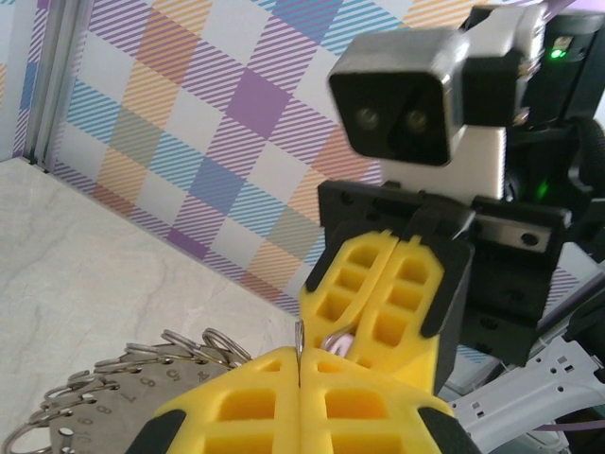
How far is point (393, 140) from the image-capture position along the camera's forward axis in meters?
0.135

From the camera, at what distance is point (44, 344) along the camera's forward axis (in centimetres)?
44.5

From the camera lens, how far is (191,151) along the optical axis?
688 mm

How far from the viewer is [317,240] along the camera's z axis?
725 millimetres

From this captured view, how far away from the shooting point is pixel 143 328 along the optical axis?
53.2cm

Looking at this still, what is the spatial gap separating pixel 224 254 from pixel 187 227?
9.4cm

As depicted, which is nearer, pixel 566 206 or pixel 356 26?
pixel 566 206

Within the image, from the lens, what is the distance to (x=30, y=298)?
1.576 ft

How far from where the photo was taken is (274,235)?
2.410 feet

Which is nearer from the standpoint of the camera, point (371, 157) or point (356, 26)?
point (371, 157)

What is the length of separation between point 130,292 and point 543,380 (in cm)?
55.3

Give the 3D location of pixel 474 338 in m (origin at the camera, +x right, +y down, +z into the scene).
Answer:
(0.077, 0.048, 0.161)

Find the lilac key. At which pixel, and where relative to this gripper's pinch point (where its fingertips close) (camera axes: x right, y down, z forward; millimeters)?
(338,342), offset (12, 0, 20)

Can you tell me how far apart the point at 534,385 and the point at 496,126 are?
15.60 inches

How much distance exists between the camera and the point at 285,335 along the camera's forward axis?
2.196 feet

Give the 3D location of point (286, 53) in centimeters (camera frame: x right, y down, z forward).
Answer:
(-1.6, -27.8, 58.8)

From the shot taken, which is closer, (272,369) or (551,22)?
(272,369)

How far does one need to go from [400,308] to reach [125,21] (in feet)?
2.249
